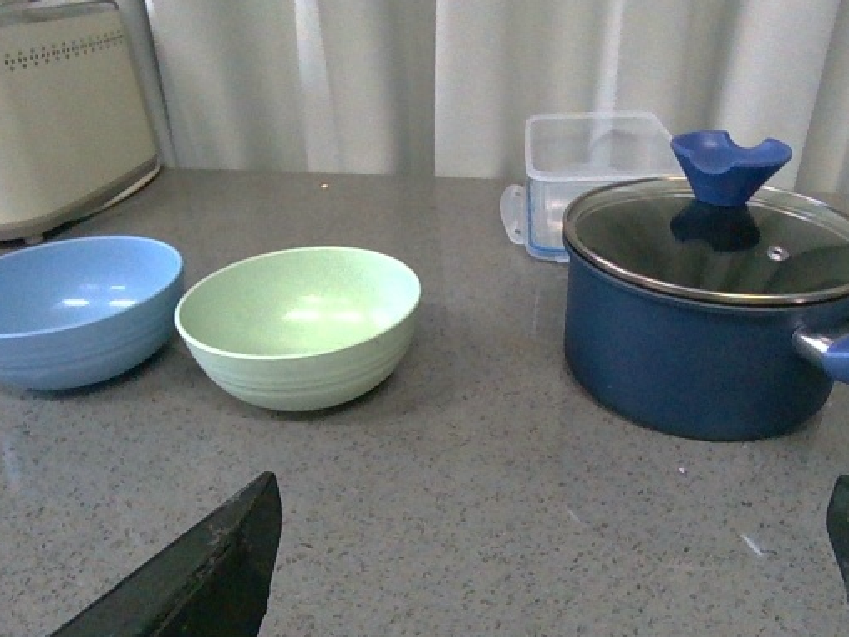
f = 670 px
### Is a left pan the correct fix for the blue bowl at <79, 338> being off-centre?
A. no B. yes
B. yes

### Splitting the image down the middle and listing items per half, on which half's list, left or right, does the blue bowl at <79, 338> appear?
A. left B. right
A. left

